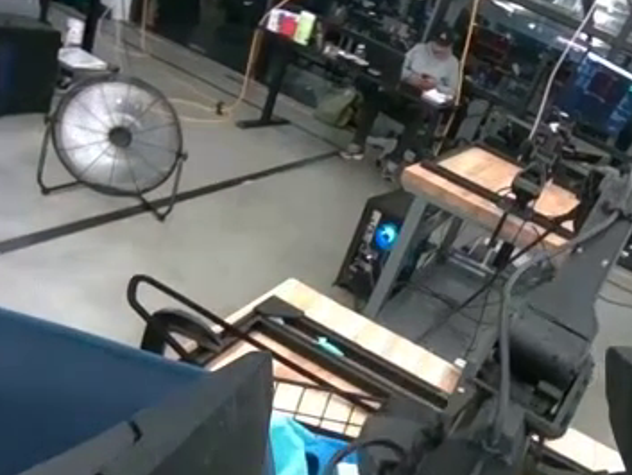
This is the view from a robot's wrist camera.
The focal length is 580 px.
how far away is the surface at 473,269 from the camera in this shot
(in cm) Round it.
325 cm.
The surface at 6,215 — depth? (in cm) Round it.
267 cm.
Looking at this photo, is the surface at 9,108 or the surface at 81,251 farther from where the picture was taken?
The surface at 9,108.
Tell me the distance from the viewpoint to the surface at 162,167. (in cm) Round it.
309 cm.
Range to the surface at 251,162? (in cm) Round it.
427 cm.
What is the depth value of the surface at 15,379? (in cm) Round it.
33 cm.
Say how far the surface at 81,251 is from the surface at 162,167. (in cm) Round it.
68 cm.
